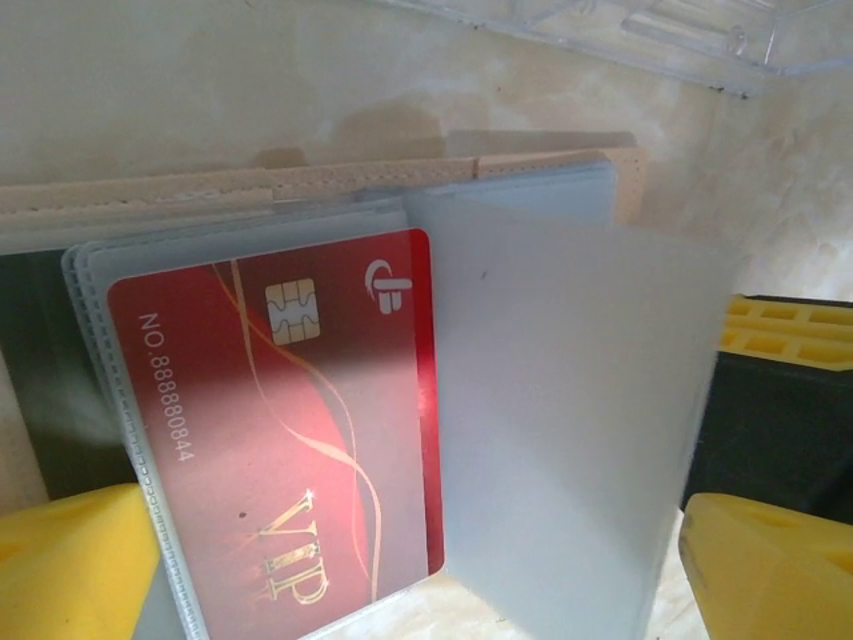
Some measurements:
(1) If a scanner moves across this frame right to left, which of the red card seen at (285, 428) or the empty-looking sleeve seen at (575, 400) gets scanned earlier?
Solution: The empty-looking sleeve
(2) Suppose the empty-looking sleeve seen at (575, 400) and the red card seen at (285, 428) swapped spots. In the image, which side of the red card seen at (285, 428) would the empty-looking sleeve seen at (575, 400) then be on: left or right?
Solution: Left
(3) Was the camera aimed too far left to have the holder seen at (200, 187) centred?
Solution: No
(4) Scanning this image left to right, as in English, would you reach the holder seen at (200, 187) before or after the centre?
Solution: Before
